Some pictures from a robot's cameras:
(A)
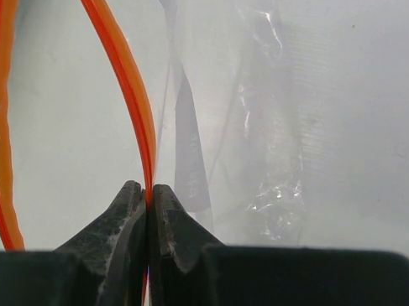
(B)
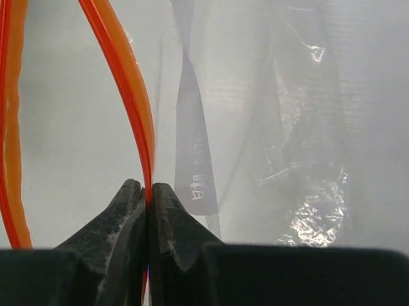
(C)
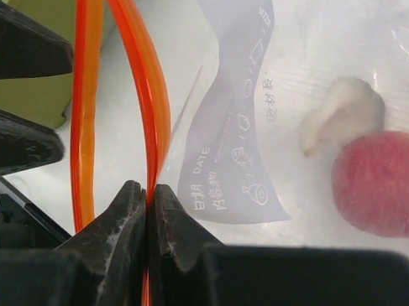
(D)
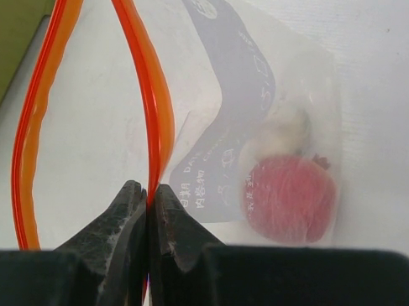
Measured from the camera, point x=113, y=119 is 416 mm away.
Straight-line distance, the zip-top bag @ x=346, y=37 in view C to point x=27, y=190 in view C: 479 mm.
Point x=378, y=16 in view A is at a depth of 359 mm.
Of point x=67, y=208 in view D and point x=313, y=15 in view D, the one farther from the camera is point x=67, y=208 in view D.
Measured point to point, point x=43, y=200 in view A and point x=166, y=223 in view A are 375 mm apart.
